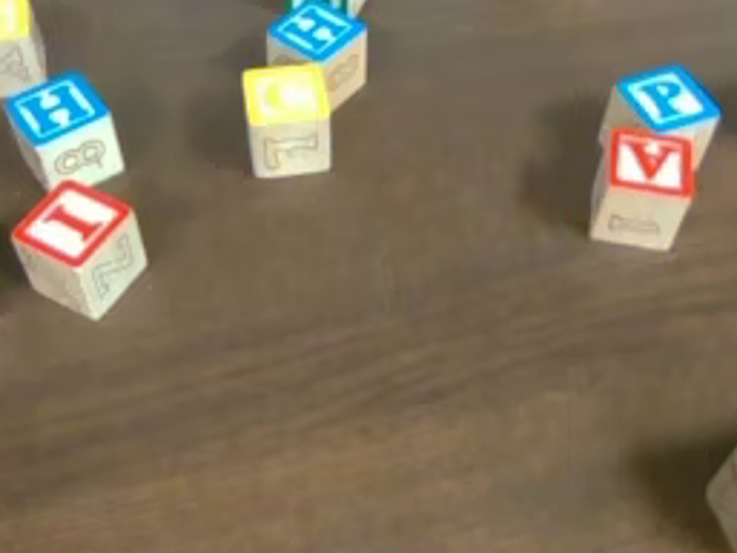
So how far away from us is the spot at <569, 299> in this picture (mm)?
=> 336 mm
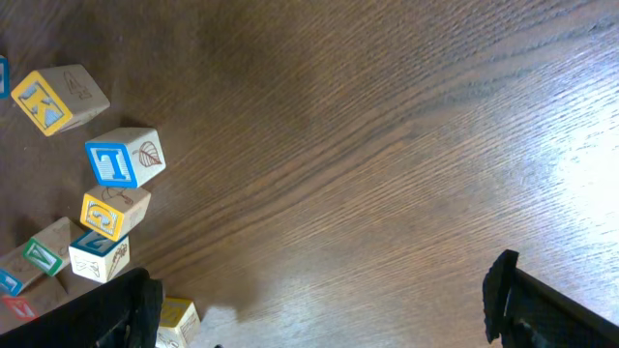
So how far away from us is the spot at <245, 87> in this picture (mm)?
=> 187 mm
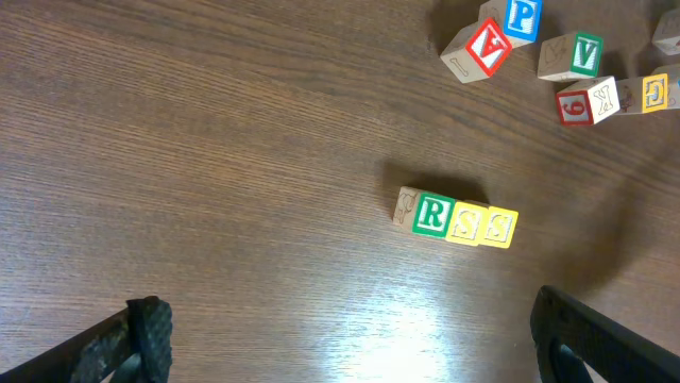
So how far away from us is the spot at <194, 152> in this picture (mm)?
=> 225 mm
